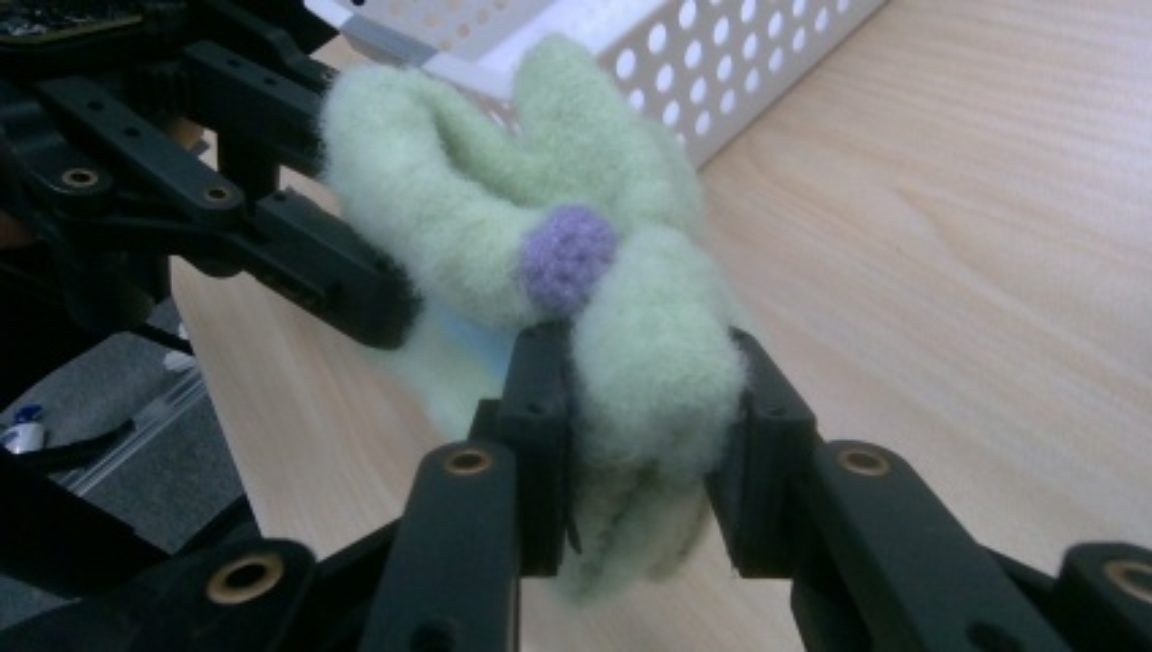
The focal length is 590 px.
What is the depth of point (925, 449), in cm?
16.3
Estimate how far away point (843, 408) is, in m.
0.177
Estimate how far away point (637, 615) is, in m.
0.166
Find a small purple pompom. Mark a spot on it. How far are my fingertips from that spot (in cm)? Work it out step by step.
Where the fingertips would meet: pixel (621, 360), depth ≈ 11.2 cm
Small purple pompom: pixel (569, 245), depth ≈ 9.1 cm
Ahead = object depth - fingertip depth = 9.1 - 11.2 = -2.1 cm
Right of the fingertips ≈ -1.0 cm
Down from the fingertips ≈ -1.9 cm
Straight-line distance = sqrt(ahead^2 + right^2 + down^2) = sqrt((-2.1)^2 + (-1.0)^2 + (-1.9)^2) = 3.0 cm
